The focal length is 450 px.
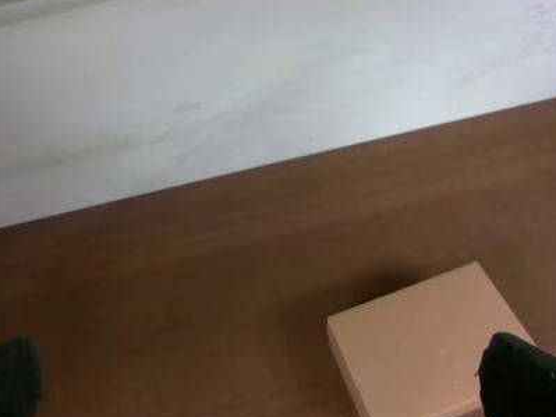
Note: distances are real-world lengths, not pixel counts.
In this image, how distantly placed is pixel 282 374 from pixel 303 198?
287 mm

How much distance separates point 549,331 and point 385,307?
242mm

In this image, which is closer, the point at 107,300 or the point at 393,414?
the point at 393,414

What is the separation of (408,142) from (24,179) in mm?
660

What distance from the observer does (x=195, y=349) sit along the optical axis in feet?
2.106

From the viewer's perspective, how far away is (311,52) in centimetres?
64.7

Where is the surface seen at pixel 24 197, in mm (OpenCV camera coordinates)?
(-439, -19, 765)

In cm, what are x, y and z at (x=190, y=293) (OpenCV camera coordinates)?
(-13.5, 13.0, 69.3)

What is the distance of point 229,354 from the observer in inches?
24.85

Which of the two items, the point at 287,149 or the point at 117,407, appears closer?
the point at 117,407

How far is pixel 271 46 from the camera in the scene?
0.627 metres

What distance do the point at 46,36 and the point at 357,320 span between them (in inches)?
20.22

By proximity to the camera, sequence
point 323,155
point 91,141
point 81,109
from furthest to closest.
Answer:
point 323,155
point 91,141
point 81,109

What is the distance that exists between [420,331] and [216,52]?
440mm

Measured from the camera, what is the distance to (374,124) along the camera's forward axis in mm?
791

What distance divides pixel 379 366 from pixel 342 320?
0.212ft

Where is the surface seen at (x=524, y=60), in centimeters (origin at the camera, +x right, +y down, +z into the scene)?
(40.3, -24.2, 74.2)

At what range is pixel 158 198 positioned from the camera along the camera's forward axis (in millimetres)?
804

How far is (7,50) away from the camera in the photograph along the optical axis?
21.76 inches

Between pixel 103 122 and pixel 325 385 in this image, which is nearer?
pixel 325 385

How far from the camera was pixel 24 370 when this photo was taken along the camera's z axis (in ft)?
0.295

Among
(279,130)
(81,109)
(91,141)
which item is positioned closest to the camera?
(81,109)

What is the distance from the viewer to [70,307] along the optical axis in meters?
0.703
